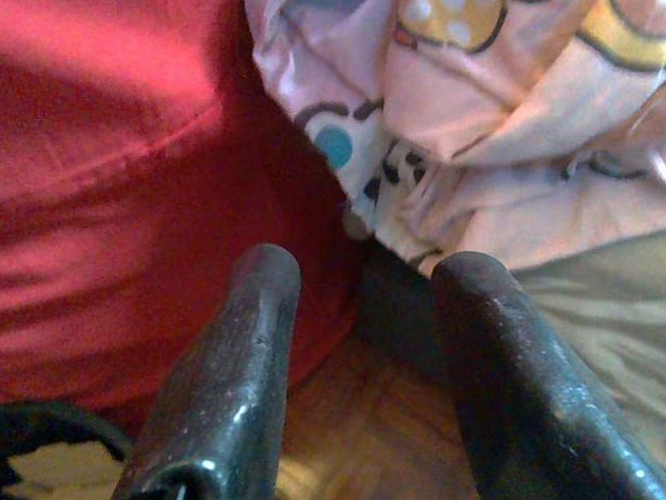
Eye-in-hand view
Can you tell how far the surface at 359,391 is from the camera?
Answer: 22.5 inches.
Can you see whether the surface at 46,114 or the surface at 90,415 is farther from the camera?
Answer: The surface at 90,415.
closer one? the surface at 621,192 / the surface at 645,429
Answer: The surface at 621,192.
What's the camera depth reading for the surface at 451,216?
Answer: 9.7 inches.
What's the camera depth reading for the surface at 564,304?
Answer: 11.1 inches.
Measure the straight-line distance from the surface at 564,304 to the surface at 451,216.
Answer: 4.3 inches.
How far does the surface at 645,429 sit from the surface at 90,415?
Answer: 16.1 inches.
